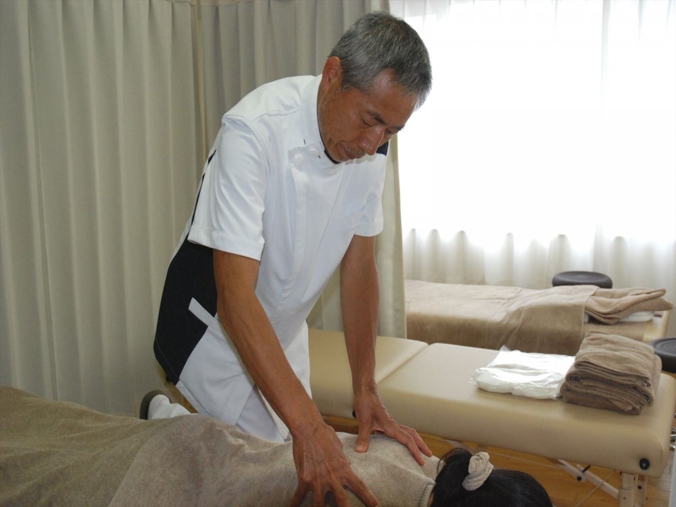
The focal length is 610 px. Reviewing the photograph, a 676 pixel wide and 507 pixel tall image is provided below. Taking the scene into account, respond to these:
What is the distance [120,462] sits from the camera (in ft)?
4.04

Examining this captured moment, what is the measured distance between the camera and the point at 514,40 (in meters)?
4.31

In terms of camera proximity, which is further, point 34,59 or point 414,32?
point 34,59

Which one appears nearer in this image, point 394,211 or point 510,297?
point 394,211

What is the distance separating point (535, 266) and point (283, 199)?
346 centimetres

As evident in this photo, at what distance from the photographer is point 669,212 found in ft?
13.1

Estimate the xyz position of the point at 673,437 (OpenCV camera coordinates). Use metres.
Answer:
(1.33, 0.73, 2.42)

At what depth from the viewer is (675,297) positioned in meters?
4.00

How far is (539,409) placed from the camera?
6.23 feet

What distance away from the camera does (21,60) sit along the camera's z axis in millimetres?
2215

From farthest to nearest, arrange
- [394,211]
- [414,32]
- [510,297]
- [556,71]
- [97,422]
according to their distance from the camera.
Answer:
1. [556,71]
2. [510,297]
3. [394,211]
4. [97,422]
5. [414,32]

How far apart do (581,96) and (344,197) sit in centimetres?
331

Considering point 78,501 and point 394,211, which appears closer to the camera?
point 78,501

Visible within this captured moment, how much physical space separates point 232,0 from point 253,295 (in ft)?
8.11

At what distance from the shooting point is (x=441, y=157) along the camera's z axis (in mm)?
4625

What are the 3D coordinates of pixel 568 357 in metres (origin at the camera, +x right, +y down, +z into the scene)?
(0.89, 0.40, 2.35)

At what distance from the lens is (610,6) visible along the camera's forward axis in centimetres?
399

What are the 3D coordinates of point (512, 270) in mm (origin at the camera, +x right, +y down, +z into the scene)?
(1276, 126, 4469)

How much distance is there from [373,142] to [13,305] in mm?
1780

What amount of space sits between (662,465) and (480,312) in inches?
61.2

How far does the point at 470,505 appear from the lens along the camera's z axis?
103 cm

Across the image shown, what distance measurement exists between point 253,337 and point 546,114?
3737 mm

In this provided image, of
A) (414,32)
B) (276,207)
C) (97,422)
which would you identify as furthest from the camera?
(97,422)
